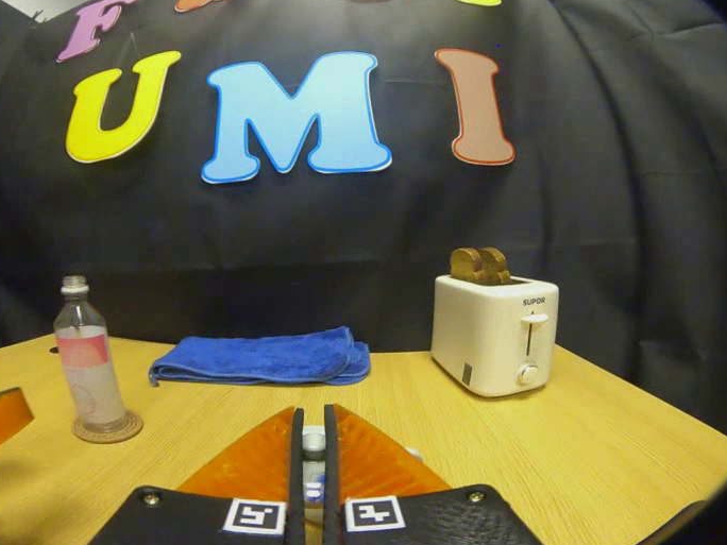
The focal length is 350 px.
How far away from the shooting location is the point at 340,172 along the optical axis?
23.21 inches

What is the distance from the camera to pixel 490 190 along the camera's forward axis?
0.624 m

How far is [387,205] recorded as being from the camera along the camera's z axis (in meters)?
0.604

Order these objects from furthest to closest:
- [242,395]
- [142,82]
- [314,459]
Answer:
[142,82] > [242,395] > [314,459]

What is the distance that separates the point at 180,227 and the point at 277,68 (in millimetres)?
418

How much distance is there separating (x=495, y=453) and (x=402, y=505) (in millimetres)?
291

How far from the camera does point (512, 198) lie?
630mm

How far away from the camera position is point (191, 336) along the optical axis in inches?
23.93

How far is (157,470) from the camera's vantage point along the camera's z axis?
0.228m

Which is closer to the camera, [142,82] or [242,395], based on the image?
[242,395]

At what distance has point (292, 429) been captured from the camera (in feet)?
0.391

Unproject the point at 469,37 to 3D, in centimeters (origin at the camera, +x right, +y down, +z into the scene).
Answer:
(27.7, -60.8, 59.1)

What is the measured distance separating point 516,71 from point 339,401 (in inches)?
33.03

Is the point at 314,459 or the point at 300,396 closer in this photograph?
the point at 314,459

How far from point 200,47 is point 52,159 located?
465 mm

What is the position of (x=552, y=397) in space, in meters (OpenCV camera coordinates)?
(0.266, 0.193, 0.390)

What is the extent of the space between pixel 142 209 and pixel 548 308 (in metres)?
0.714

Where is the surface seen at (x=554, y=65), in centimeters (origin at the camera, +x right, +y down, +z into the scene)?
(49.5, -55.2, 58.8)

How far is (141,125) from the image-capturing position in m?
0.527

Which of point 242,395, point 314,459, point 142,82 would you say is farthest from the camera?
point 142,82

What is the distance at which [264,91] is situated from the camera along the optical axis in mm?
560

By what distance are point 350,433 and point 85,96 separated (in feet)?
3.022
